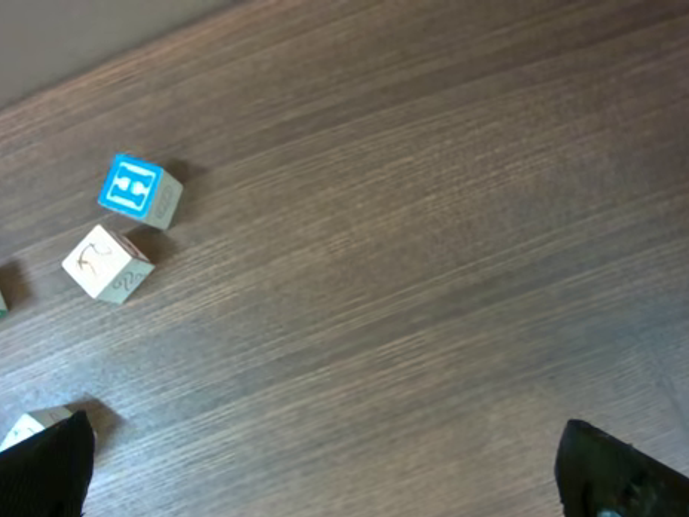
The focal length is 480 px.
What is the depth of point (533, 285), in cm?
26.4
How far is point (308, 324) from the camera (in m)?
0.274
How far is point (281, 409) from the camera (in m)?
0.267
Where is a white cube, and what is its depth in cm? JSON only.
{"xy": [107, 265], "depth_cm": 25.9}
